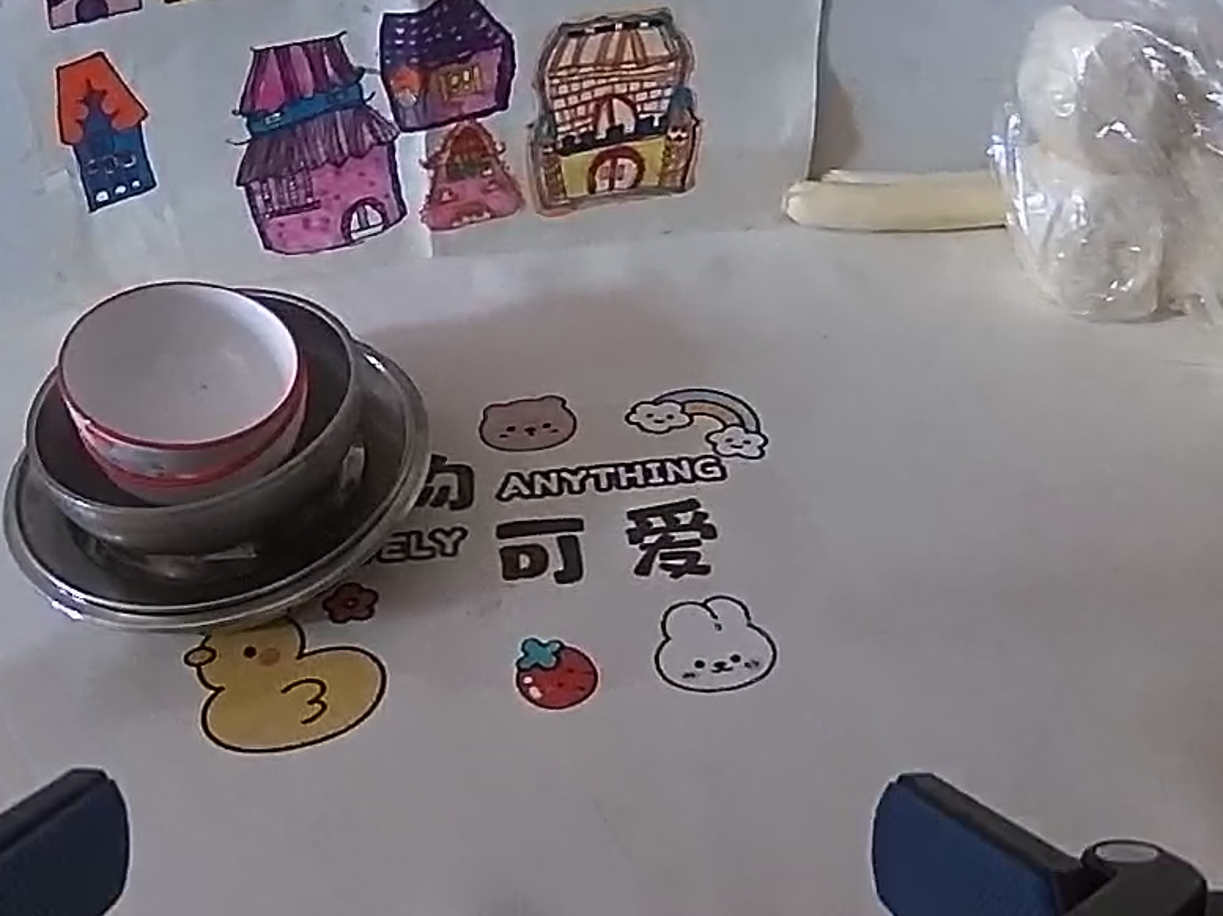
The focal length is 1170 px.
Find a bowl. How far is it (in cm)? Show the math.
Position in the image: (175, 376)
Edges: (60, 383), (302, 383)
Size in the image = 302 - 60 = 242 px
True size ≈ 8.7 cm
Distance = focal length × true size / size in the image = 1170 × 8.7 / 242 = 42.1 cm
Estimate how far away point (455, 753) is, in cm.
36.0
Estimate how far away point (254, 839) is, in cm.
34.1
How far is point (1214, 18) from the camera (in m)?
0.41
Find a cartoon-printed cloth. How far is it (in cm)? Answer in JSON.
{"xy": [787, 518], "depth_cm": 42.2}
